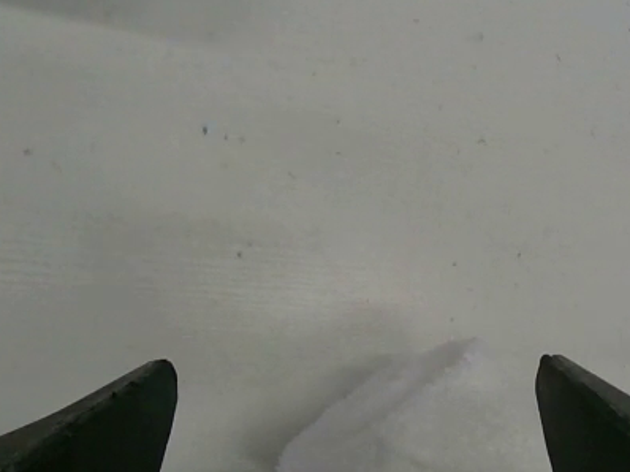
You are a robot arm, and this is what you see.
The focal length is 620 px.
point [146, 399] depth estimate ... 13.1 cm
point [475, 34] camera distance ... 37.1 cm
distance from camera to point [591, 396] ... 10.8 cm
